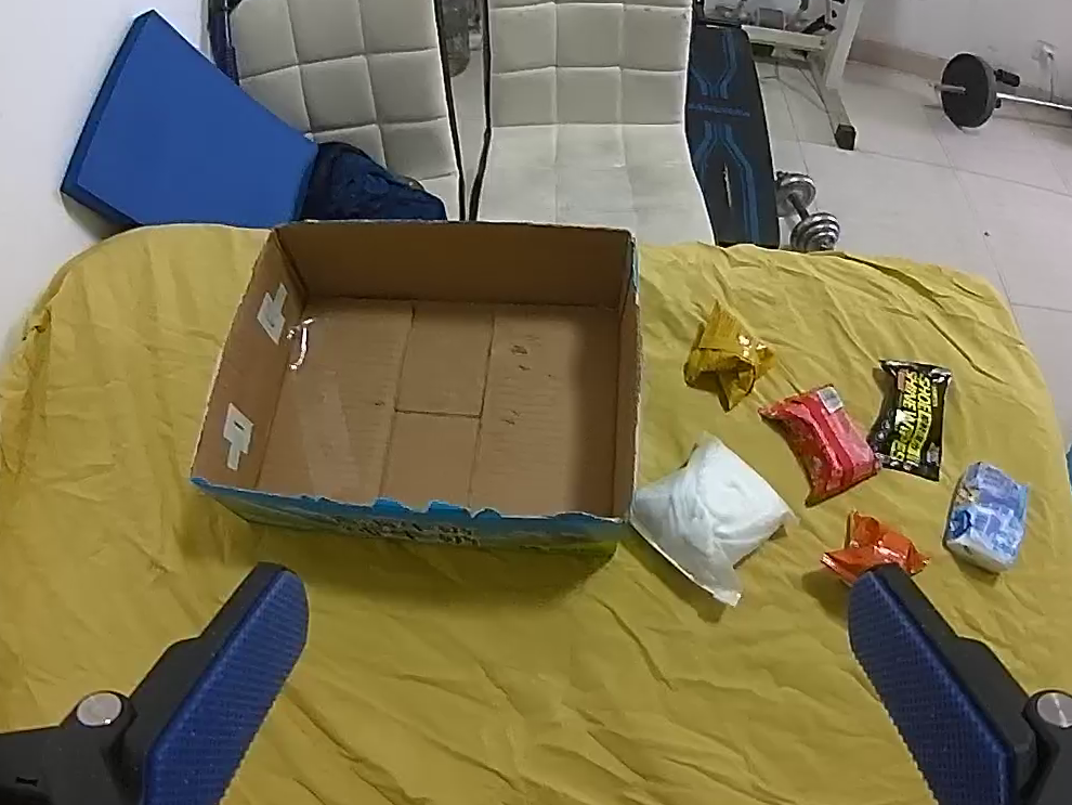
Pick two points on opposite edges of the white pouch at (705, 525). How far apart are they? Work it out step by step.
Actual size: about 9.9 cm
Edge pixels: (672, 564), (754, 470)
Size in the image = sqrt((754 - 672)^2 + (564 - 470)^2) = 125 px
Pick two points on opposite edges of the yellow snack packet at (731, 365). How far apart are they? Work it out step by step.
Actual size: about 6.7 cm
Edge pixels: (697, 337), (754, 384)
Size in the image = sqrt((754 - 697)^2 + (384 - 337)^2) = 74 px
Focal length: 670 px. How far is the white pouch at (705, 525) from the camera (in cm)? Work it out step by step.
Distance from the camera = focal length * actual size / size in the image = 670 * 9.9 / 125 = 53.1 cm
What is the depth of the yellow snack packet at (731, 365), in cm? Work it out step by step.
Distance from the camera = focal length * actual size / size in the image = 670 * 6.7 / 74 = 60.7 cm
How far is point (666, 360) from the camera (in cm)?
61.6
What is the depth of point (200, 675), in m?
0.08
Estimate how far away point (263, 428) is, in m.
0.55
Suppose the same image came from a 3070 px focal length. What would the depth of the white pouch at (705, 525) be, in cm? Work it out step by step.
Distance from the camera = focal length * actual size / size in the image = 3070 * 9.9 / 125 = 243.1 cm
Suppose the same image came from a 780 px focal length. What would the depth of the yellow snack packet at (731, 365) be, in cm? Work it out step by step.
Distance from the camera = focal length * actual size / size in the image = 780 * 6.7 / 74 = 70.6 cm
